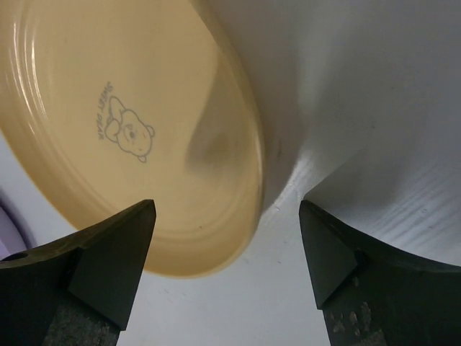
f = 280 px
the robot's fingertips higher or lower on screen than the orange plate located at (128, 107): lower
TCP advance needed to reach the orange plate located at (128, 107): 54 mm
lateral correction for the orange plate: left
